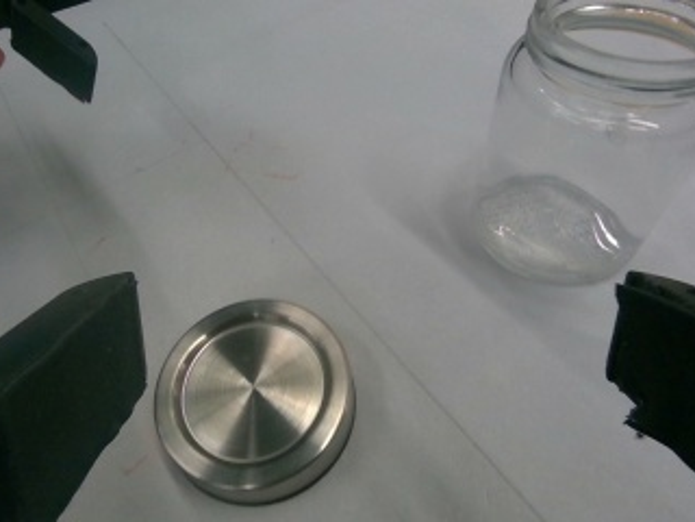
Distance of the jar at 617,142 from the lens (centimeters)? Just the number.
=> 15.5
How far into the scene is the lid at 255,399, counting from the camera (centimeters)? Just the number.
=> 16.7
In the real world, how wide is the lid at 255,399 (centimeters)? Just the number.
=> 6.9
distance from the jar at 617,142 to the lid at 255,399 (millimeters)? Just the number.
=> 150
